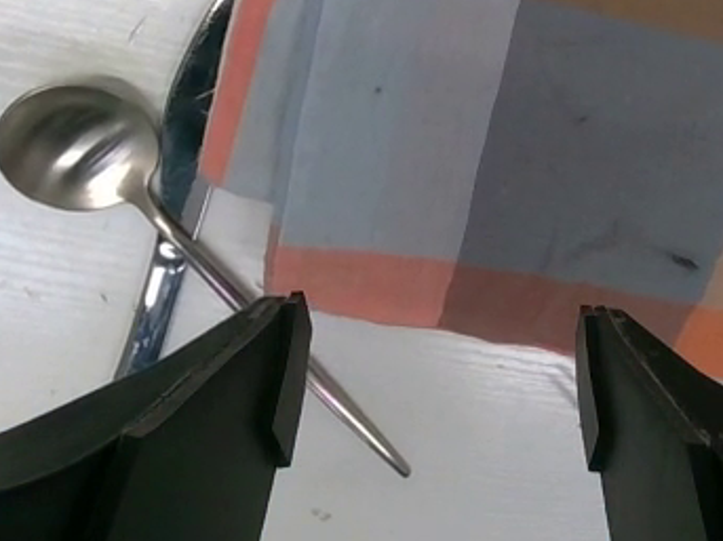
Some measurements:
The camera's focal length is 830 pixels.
The point at (x=679, y=525) vs the point at (x=700, y=41), which is nearer the lens? The point at (x=679, y=525).
Could you tell me how far apart the point at (x=700, y=41) and the point at (x=679, y=525) really are? 253mm or so.
What's the camera's distance to the point at (x=595, y=276)? It's about 322mm away.
Tell me if the point at (x=561, y=426) is beyond 800mm from the camera. nope
